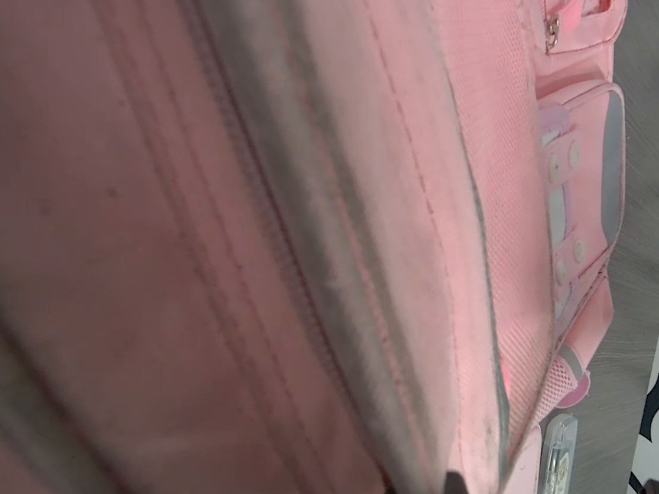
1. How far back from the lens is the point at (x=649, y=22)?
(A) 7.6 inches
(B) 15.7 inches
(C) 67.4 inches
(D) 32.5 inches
B
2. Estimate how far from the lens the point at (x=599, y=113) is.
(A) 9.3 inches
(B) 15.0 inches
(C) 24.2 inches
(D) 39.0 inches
A
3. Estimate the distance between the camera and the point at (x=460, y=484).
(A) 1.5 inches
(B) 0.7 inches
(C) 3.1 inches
C
